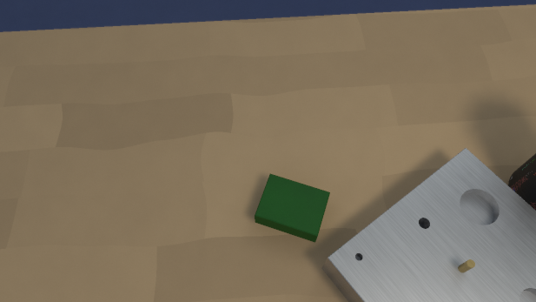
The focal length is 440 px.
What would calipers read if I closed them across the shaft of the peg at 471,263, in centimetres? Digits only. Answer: 0.6
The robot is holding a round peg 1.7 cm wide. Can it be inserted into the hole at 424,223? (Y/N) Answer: N
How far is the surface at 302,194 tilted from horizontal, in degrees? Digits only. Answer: 0
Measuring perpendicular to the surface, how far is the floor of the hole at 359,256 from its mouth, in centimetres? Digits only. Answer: 0.8
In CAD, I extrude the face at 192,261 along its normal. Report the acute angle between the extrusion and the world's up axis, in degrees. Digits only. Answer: 0
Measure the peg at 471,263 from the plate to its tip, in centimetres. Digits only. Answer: 1.6
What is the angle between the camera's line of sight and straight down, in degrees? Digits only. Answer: 28
